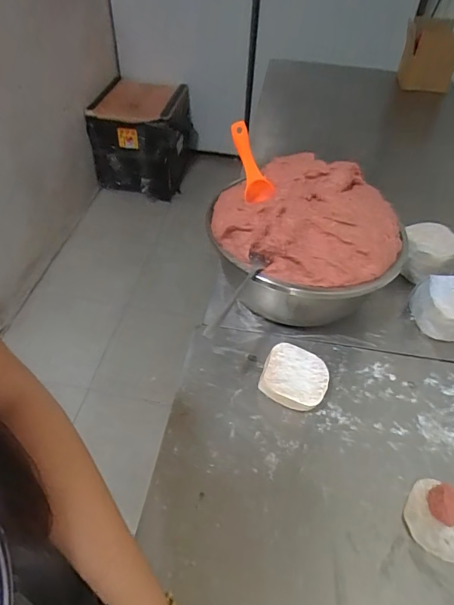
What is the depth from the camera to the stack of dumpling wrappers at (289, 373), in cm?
56.7
